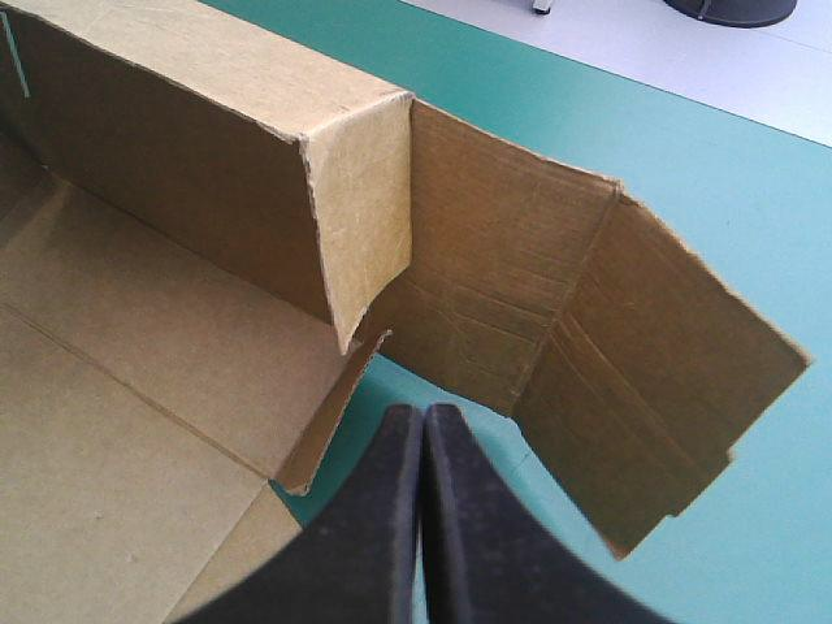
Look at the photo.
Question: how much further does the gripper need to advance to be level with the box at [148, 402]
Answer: 0.244 meters.

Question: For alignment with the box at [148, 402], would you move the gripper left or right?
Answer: Left.

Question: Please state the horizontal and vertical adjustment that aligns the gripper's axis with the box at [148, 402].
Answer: Left by 0.166 meters and down by 0.138 meters.

